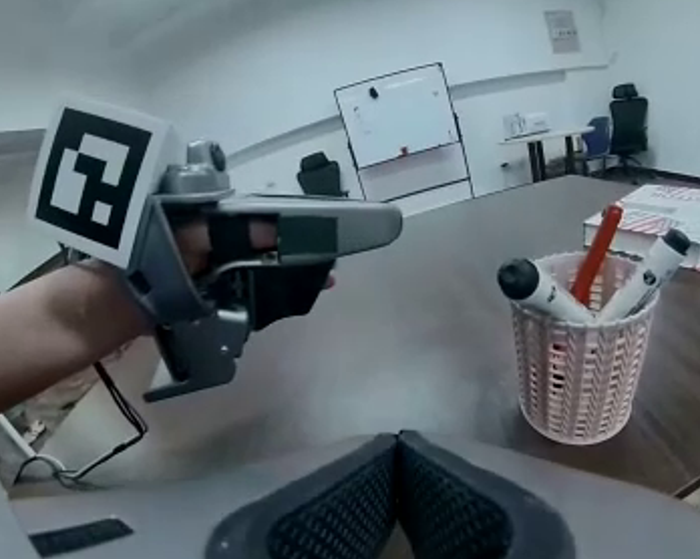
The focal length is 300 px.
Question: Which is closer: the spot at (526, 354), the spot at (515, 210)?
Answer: The spot at (526, 354).

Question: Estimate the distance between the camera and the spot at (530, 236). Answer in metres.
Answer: 0.460 m.

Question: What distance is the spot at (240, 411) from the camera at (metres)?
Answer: 0.317 m.

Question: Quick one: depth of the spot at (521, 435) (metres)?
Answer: 0.176 m.

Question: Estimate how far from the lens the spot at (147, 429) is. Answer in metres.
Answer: 0.336 m.

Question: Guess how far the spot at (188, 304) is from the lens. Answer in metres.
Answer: 0.142 m.

